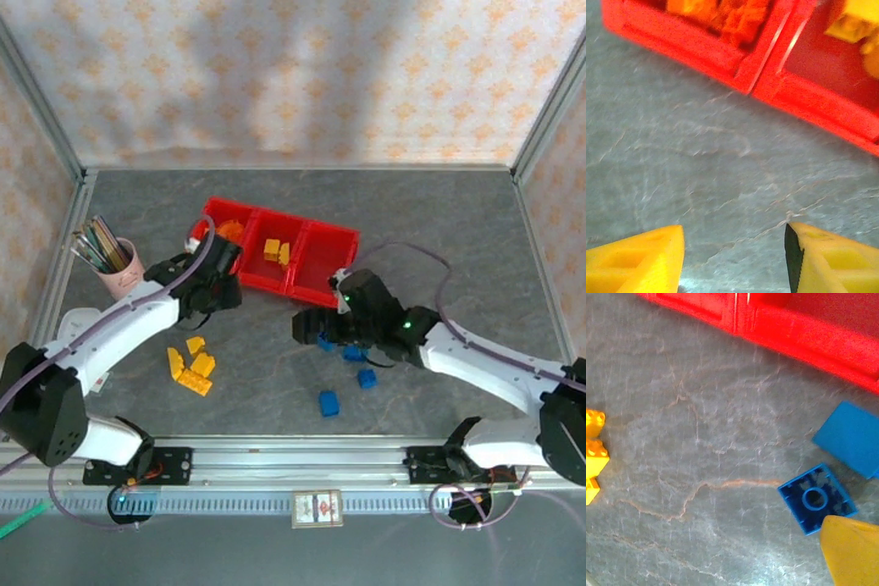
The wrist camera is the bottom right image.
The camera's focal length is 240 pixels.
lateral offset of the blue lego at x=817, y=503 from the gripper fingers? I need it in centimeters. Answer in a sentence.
Lining my fingers up with the blue lego at x=817, y=503 takes a sideways move of 7.2 cm to the right.
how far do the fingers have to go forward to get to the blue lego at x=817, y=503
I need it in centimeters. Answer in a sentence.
The forward distance from the fingertips along the gripper's pointing direction to the blue lego at x=817, y=503 is 4.5 cm.
